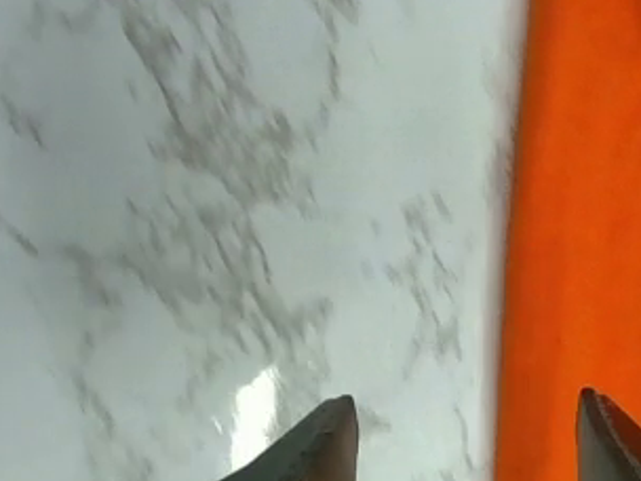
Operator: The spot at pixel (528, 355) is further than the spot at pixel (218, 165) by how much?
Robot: 3 cm
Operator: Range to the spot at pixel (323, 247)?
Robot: 19 cm
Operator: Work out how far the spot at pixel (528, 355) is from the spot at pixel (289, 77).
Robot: 9 cm
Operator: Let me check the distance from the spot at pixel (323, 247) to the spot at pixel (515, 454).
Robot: 8 cm
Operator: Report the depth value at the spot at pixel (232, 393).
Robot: 19 cm
